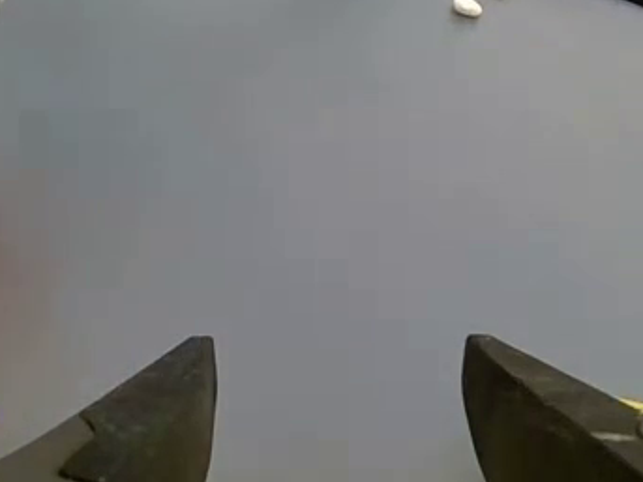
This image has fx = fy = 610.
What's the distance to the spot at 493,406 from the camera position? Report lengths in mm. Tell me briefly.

96 mm, roughly.

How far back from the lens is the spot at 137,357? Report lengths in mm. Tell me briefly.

That's 266 mm.

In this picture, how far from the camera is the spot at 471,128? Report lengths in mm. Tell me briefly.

455 mm from the camera.

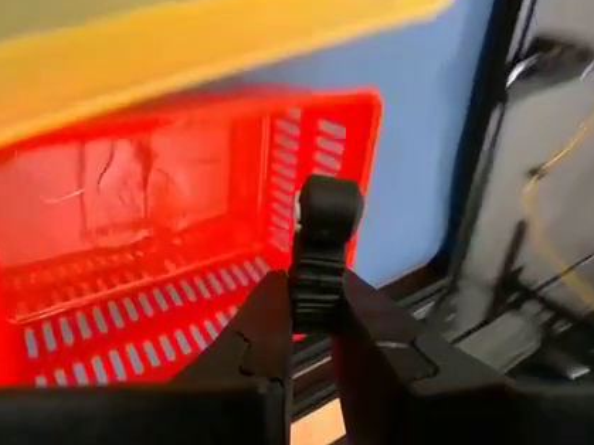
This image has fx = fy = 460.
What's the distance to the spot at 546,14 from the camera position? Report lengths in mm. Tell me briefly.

344 mm, roughly.

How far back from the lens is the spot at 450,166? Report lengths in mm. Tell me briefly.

That's 318 mm.

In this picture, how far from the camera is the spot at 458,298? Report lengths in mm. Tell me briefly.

382 mm from the camera.

